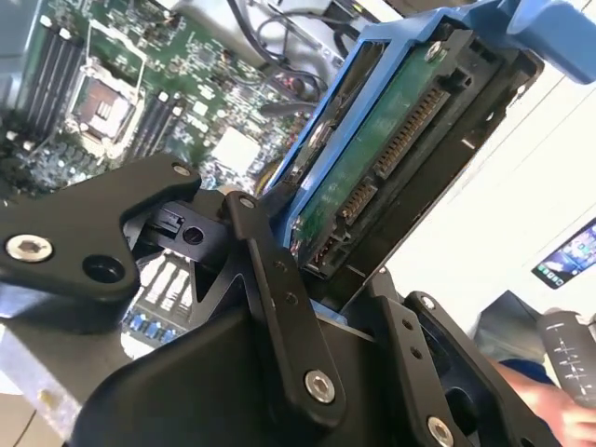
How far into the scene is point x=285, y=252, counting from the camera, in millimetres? ~98 mm
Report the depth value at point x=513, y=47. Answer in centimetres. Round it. ~9 cm
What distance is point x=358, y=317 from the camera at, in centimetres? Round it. ~11 cm
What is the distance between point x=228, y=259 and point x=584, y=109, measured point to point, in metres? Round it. ~0.52 m
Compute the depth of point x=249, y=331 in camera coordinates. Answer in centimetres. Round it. ~8 cm
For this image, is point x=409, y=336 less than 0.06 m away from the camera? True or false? False
